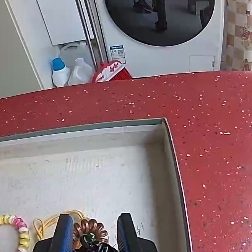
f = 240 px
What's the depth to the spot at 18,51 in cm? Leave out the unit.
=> 82.4
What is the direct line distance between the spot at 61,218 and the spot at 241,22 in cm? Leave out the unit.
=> 127.4
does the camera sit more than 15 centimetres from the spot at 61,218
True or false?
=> false
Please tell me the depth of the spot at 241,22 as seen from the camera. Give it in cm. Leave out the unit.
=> 103.2
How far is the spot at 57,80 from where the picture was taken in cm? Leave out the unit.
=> 108.7
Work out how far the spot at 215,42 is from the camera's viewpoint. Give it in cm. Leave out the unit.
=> 109.3
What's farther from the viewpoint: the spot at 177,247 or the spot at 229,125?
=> spot at 229,125
